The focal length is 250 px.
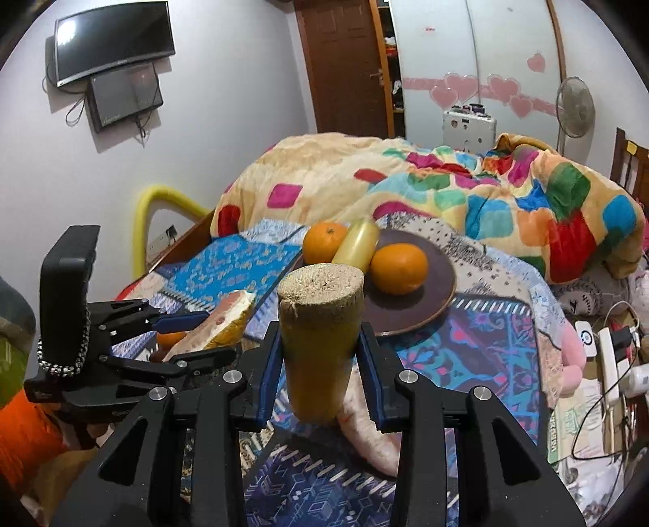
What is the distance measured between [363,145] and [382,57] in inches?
48.76

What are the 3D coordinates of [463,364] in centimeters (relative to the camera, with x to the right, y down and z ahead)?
(13.4, 8.7, 18.9)

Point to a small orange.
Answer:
[170, 338]

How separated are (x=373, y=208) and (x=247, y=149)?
5.379ft

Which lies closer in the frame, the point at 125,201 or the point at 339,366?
the point at 339,366

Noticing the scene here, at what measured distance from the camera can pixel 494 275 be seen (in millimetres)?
257

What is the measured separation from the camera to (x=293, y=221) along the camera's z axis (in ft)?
1.913

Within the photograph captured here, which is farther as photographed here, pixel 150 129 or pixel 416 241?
pixel 150 129

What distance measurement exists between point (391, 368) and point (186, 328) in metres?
0.195

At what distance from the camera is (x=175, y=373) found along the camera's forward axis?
13.7cm

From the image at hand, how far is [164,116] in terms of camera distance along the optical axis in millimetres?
1021

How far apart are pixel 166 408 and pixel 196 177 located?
5.226ft

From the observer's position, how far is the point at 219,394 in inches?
2.65

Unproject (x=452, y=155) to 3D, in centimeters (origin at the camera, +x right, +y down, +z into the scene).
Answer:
(54.7, -46.0, 83.4)

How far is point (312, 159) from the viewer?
2.428 ft

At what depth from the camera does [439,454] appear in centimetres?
4.3

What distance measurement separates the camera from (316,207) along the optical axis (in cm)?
57.6

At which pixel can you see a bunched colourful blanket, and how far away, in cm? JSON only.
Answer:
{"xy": [446, 190], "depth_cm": 53.7}

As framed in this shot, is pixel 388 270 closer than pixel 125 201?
Yes

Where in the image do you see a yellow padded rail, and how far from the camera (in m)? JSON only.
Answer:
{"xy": [160, 192], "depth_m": 1.097}
